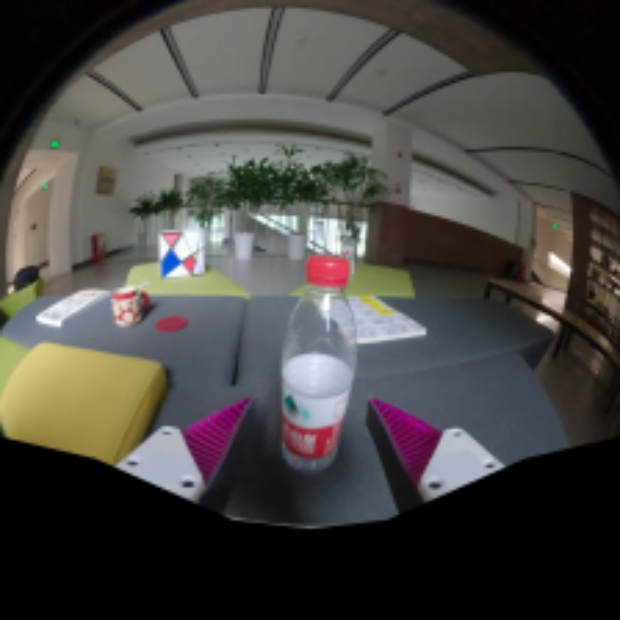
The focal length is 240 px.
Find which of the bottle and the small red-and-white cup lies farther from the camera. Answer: the small red-and-white cup
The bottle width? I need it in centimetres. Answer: 5.8 centimetres
